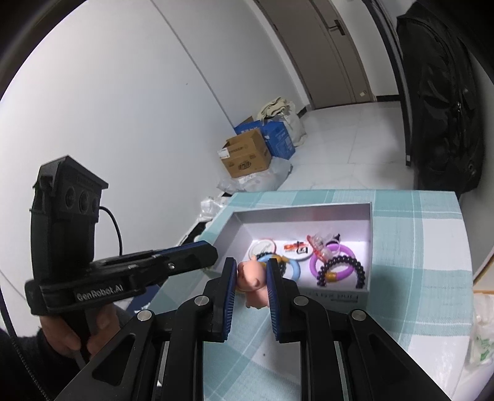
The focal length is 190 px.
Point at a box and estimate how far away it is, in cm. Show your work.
Location: (244, 155)
Opposite edges: (224, 165), (265, 145)
Apparent size = √((265 − 224)² + (165 − 145)²) = 46 px
True size ≈ 28.4 cm
Distance from the camera = focal length × true size / apparent size = 190 × 28.4 / 46 = 117.3 cm
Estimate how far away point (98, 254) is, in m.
0.709
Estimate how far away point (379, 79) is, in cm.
134.0
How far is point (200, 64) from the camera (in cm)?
100.1
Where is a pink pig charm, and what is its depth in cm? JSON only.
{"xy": [251, 272], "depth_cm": 11.2}
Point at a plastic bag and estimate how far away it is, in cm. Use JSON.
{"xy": [268, 180], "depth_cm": 109.3}
